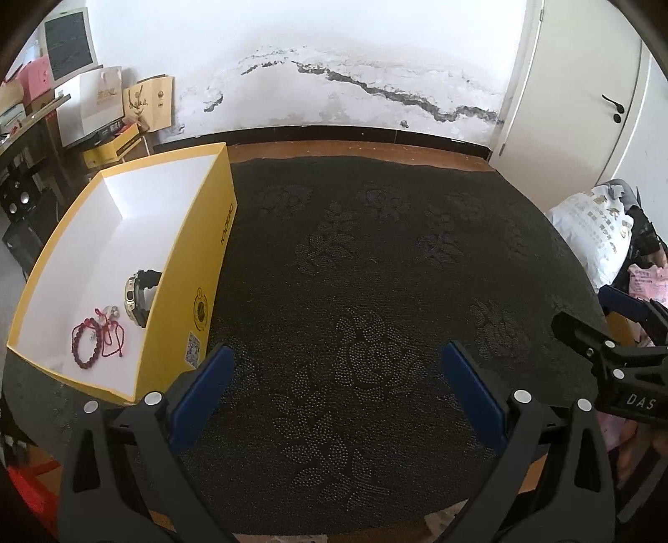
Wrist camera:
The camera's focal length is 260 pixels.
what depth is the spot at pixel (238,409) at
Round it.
19 centimeters
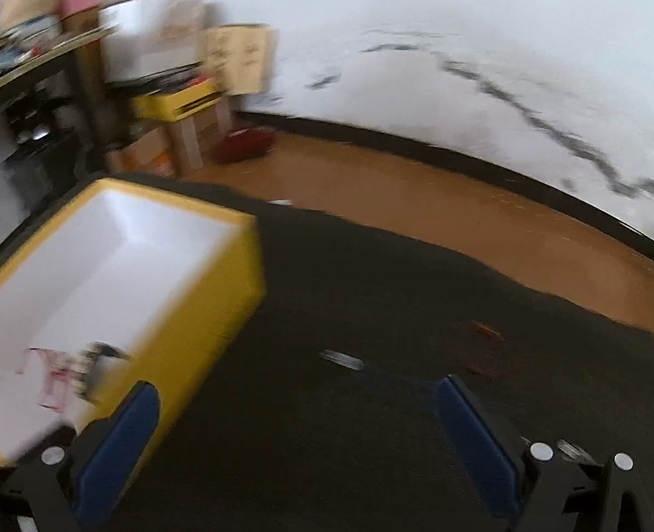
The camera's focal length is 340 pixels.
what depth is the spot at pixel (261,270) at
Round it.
40 centimeters
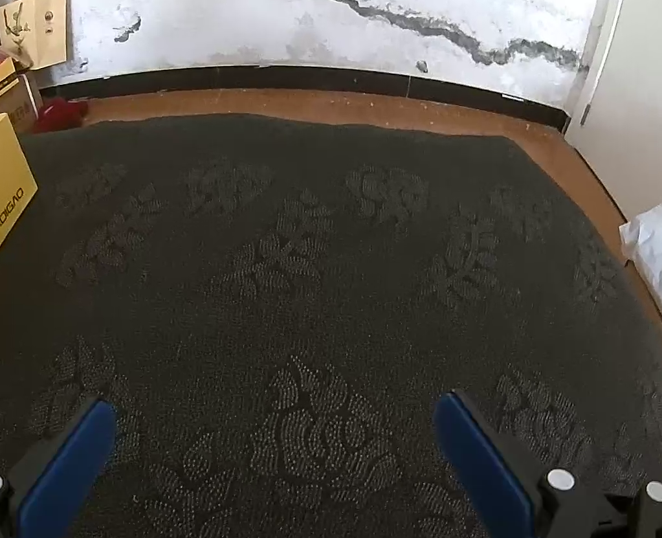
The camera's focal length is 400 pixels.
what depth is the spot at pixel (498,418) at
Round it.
25 centimeters
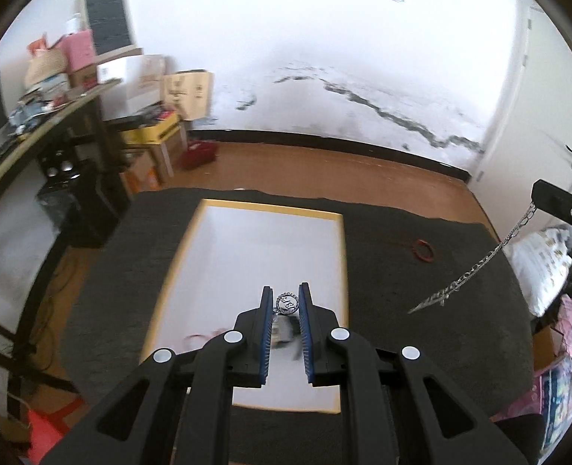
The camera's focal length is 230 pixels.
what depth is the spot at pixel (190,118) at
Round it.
128 centimeters
